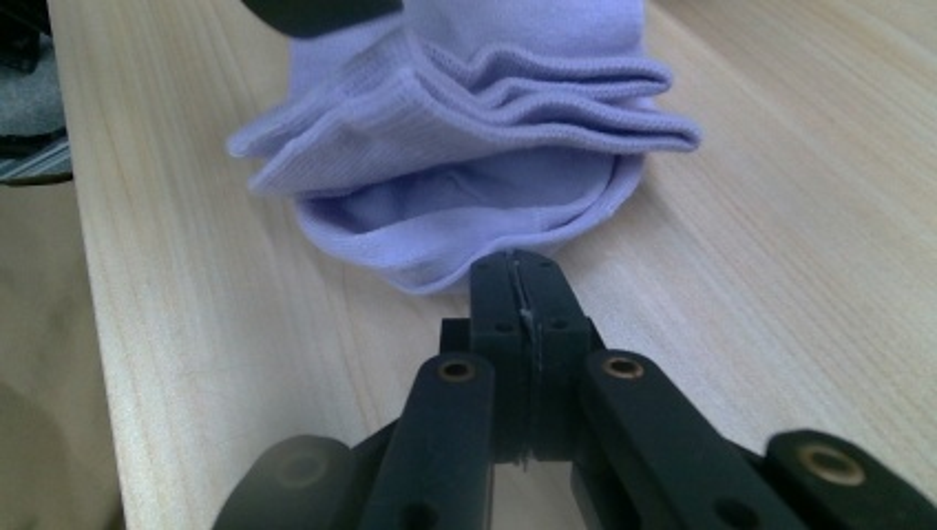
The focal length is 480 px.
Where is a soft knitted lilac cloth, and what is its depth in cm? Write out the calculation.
Location: (462, 126)
Endpoints: (290, 193), (656, 62)
Apparent span = √((656 − 290)² + (193 − 62)²) = 389 px
Physical span ≈ 8.2 cm
Depth = focal length × physical span ÷ apparent span = 480 × 8.2 ÷ 389 = 10.1 cm
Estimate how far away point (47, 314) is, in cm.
24.6
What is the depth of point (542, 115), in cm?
10.2
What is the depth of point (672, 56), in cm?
13.7
